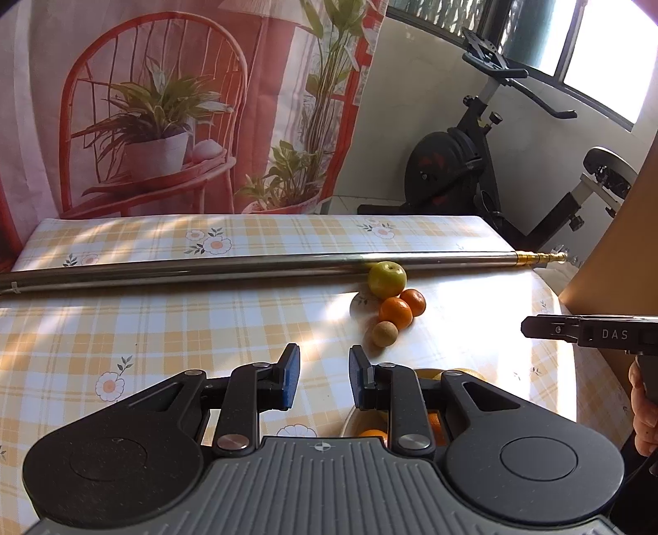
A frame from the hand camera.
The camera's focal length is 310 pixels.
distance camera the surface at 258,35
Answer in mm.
About 490 mm from the camera.
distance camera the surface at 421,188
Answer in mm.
About 1358 mm from the camera.
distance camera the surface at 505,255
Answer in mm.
About 500 mm from the camera.
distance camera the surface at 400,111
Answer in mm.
About 1322 mm from the camera.
